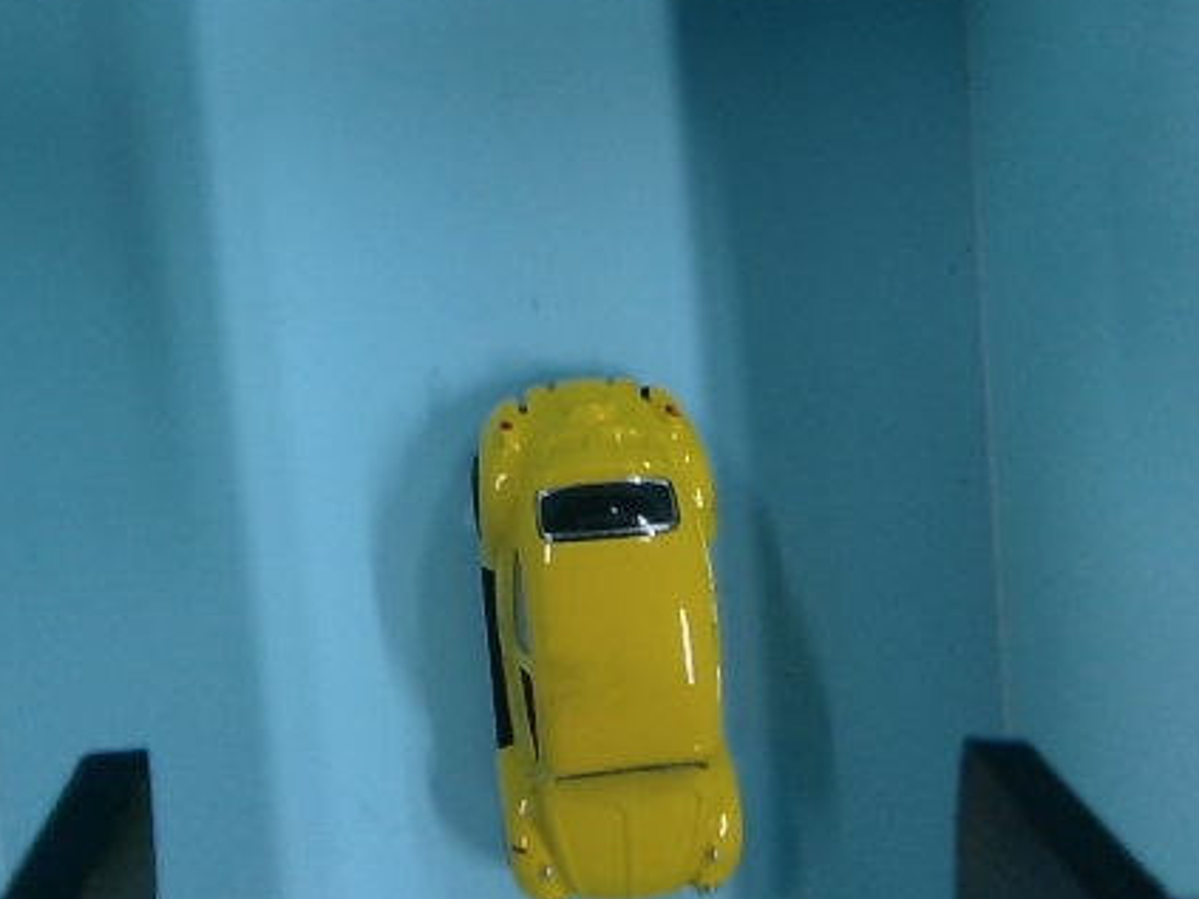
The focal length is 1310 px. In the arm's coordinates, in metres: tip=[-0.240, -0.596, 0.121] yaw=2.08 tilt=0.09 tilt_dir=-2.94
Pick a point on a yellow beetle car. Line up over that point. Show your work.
Yellow beetle car: at (593, 509)
Going straight down, the gripper lands at: (505, 609)
Gap right in the image ≈ 0.016 m
Gap up in the image ≈ 0.020 m
Image right, in the arm's axes = (cos(yaw), sin(yaw)) = (cos(2.08), sin(2.08)) = (-0.487, 0.873)
Image up, in the arm's axes = (-sin(yaw), cos(yaw)) = (-0.873, -0.487)
Move = gap right × image right + gap up × image up = 0.016 × (-0.487, 0.873) + 0.020 × (-0.873, -0.487) = (-0.025, 0.004) m
Target = tip + move = (-0.240, -0.596) + (-0.025, 0.004) = (-0.265, -0.592) m
Length of the move = √((-0.025)² + 0.004²) = 0.025 m
Lined up already (within 0.02 m)? 0.025 ≥ 0.02, so no
